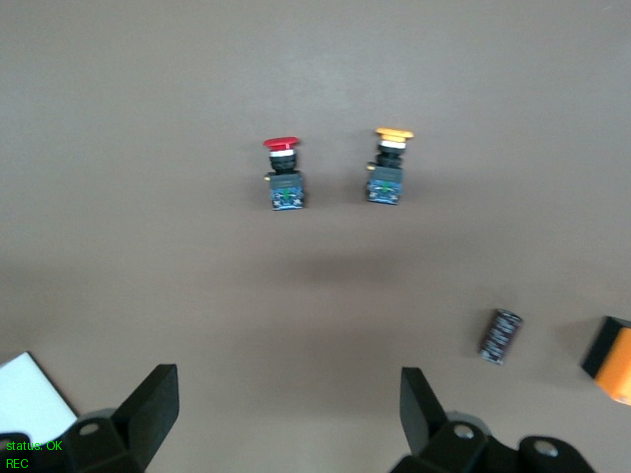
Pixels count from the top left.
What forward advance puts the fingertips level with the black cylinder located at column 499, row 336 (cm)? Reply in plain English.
That'd be 27.9 cm.
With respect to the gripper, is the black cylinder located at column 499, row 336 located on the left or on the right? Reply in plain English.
Pretty sure it's right.
